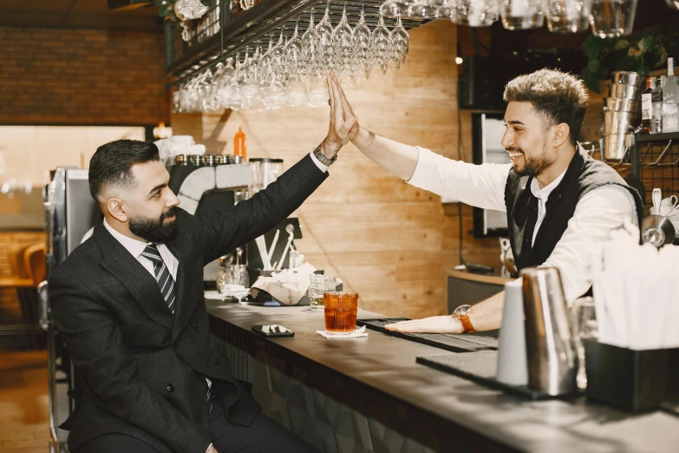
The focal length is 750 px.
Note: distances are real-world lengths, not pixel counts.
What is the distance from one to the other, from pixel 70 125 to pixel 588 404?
25.7ft

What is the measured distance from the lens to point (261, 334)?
251 cm

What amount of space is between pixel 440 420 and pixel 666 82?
2.89 m

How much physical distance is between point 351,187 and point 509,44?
1915 millimetres

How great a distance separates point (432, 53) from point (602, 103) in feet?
4.06

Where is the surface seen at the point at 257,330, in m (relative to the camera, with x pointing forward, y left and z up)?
(2.58, 0.28, -0.36)

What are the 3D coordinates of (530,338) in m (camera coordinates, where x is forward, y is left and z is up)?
(1.60, -0.41, -0.24)

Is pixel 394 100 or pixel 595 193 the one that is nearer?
pixel 595 193

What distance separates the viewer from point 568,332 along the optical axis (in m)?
1.59

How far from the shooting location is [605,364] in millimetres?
1535

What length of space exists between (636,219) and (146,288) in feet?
5.18

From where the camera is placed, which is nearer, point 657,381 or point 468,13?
point 657,381

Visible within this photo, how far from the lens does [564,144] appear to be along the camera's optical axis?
2.50 m

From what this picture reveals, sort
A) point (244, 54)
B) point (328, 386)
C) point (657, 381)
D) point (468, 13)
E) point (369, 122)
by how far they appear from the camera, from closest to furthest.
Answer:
point (657, 381) < point (468, 13) < point (328, 386) < point (244, 54) < point (369, 122)

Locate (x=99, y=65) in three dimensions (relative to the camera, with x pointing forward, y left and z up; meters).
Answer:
(8.38, 2.68, 1.79)

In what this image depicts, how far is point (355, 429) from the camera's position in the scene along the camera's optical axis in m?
2.21

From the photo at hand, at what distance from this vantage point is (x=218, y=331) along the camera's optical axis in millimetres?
3342

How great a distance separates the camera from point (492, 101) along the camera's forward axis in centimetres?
533

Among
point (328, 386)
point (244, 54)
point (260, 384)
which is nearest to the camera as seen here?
point (328, 386)

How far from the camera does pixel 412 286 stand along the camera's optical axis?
537 cm

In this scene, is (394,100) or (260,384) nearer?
(260,384)

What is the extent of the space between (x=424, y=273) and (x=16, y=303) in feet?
17.9

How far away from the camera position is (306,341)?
2.38 meters
